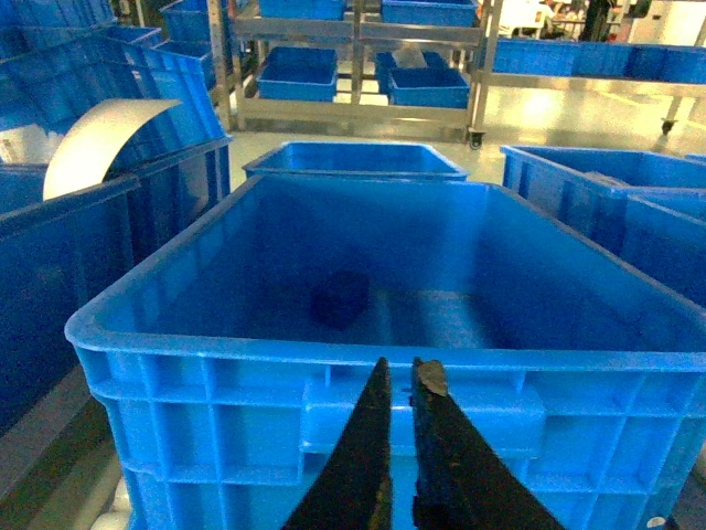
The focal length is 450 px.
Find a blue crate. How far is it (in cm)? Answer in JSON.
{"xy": [298, 159], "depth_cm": 97.8}
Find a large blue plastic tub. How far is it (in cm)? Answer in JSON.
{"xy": [226, 391], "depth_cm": 19.7}
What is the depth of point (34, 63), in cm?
53.8
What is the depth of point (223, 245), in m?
0.392
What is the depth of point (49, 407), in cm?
35.7
